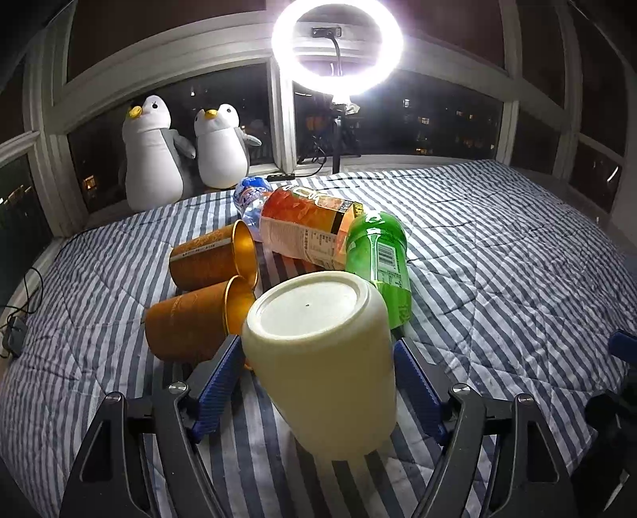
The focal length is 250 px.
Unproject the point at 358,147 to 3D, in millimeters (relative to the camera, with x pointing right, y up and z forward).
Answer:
(117, 370, 664)

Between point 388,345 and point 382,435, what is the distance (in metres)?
0.070

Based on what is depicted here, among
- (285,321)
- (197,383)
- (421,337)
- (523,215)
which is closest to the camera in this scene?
(197,383)

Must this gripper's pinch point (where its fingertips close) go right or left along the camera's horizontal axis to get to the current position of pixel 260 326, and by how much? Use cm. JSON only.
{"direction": "left", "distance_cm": 2.5}

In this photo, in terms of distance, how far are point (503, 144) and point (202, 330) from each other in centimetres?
122.5

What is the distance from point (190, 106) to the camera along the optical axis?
0.467 metres

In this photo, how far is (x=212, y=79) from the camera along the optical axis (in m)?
0.440

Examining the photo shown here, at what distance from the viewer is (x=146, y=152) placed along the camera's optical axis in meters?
0.397

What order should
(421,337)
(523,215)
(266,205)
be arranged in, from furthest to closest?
(523,215) → (266,205) → (421,337)

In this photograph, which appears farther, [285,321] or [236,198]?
[236,198]

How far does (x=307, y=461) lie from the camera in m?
0.130

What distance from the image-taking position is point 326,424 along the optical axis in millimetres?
103

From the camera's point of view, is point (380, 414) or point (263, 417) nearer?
point (380, 414)

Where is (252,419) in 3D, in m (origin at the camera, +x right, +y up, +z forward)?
(-0.051, -0.112, 0.155)

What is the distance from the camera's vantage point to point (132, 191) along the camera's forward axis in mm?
436

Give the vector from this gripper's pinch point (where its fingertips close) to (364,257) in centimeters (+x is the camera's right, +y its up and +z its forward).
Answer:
(4.0, 4.6, 8.0)

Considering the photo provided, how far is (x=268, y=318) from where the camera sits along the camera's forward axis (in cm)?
10.8

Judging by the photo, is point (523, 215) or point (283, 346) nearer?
point (283, 346)

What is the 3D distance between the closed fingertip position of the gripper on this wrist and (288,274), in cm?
16.2

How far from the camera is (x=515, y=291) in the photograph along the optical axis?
246 millimetres

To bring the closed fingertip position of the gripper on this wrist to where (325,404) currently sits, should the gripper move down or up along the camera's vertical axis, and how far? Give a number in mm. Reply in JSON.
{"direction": "down", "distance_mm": 23}

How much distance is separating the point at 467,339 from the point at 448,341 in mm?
23

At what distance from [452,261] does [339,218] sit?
0.177 metres

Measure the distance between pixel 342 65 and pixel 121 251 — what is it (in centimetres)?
63.1

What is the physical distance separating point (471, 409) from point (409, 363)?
3.9 centimetres

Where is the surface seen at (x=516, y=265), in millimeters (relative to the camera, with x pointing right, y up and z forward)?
(300, 8, 285)

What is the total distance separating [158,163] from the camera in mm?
422
